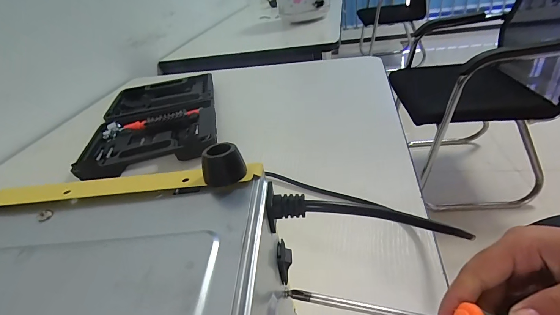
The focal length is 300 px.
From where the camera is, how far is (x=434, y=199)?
1.547 meters

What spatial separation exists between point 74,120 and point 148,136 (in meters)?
0.346

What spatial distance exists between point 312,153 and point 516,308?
2.796ft

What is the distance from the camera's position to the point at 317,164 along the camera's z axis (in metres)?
1.040

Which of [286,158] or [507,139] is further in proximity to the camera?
[507,139]

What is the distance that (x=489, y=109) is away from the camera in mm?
1026

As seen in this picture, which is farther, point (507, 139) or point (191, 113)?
point (507, 139)

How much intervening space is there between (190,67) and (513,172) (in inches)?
60.00

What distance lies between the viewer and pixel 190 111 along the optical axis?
567mm

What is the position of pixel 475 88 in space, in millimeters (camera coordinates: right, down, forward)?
(633, -223, 973)

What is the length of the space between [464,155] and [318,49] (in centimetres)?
113.3

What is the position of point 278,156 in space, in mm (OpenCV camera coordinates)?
(-4, -3, 1014)

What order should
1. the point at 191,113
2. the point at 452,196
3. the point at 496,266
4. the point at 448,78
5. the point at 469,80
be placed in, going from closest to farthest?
the point at 496,266 → the point at 191,113 → the point at 469,80 → the point at 448,78 → the point at 452,196

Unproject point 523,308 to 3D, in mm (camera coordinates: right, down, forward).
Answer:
(127, 79, 157)

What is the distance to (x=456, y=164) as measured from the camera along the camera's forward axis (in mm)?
1571

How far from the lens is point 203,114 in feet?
1.847

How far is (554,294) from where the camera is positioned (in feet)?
0.513

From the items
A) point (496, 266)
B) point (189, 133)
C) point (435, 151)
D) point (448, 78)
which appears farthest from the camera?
point (448, 78)

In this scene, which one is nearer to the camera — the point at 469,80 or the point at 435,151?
the point at 469,80

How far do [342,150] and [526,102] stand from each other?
655 mm

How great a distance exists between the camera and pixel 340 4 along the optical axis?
1587 mm

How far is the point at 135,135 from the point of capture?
0.543 m

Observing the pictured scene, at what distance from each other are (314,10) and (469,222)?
1.066m
